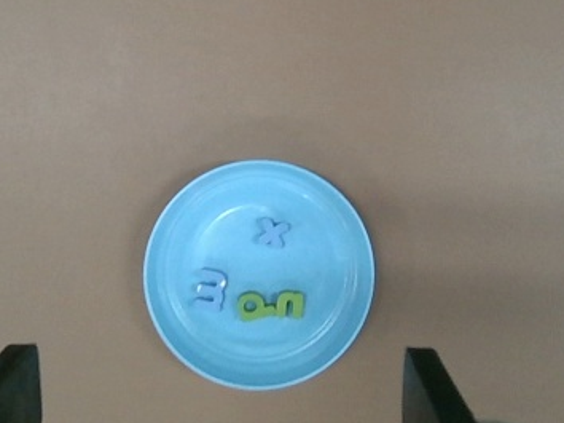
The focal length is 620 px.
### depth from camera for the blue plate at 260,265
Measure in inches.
21.9

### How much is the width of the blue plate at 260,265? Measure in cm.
20.0

